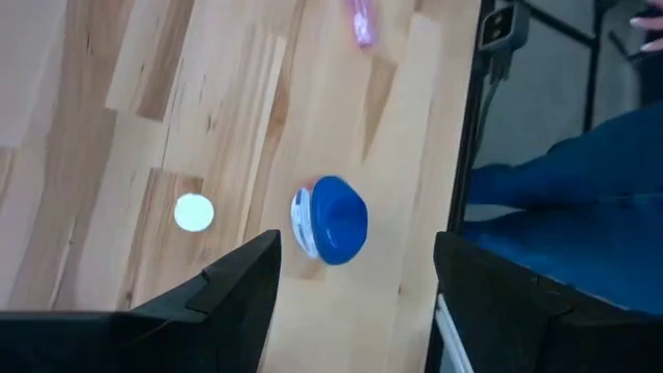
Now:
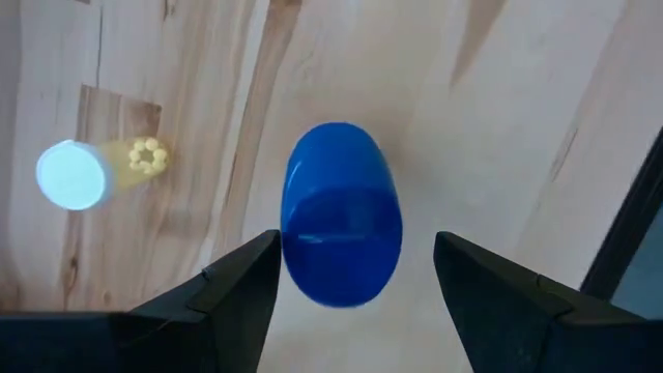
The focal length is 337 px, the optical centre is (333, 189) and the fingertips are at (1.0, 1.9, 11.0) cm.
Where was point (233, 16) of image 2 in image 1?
[248, 128]
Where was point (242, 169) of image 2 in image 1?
[254, 218]
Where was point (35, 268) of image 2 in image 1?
[94, 302]
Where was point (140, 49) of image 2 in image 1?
[192, 146]
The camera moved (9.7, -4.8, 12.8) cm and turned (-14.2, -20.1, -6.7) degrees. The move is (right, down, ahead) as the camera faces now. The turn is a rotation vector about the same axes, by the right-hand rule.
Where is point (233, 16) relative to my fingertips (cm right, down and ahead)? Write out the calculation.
Match in image 1: (248, 128)
Lens distortion: small
Corrected for the turn = (248, 128) rotated by (14.2, 20.1, 6.7) degrees = (380, 34)
Disparity in x = 380 - 233 = 147 px
Pixels from centre = 380 - 333 = 47 px
Depth = (focal length × move right - pixels from centre × move ahead) / disparity = (337 × 9.7 - 47 × 12.8) / 147 = (3268.9 - 601.6) / 147 = 2667.3 / 147 = 18.1 cm
Right of the camera ≈ -5.5 cm
Down from the camera ≈ -9.4 cm
Offset = (right, down, depth) - fingertips = (-5.5, -9.4, 18.1) - (1.0, 1.9, 11.0) = (-6.5, -11.3, 7.1) cm
Would closing now pinch that exact spot? no
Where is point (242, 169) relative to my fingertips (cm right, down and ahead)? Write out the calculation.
Match in image 1: (254, 218)
Lens distortion: small
Corrected for the turn = (254, 218) rotated by (14.2, 20.1, 6.7) degrees = (376, 131)
Disparity in x = 376 - 242 = 134 px
Pixels from centre = 376 - 333 = 43 px
Depth = (focal length × move right - pixels from centre × move ahead) / disparity = (337 × 9.7 - 43 × 12.8) / 134 = (3268.9 - 550.4) / 134 = 2718.5 / 134 = 20.3 cm
Right of the camera = (x - centre x) × depth / focal length = (242 - 333) × 20.3 / 337 = -5.5 cm
Down from the camera = (y - centre y) × depth / focal length = (169 - 189) × 20.3 / 337 = -1.2 cm
Offset = (right, down, depth) - fingertips = (-5.5, -1.2, 20.3) - (1.0, 1.9, 11.0) = (-6.5, -3.1, 9.3) cm
Would closing now pinch that exact spot? no
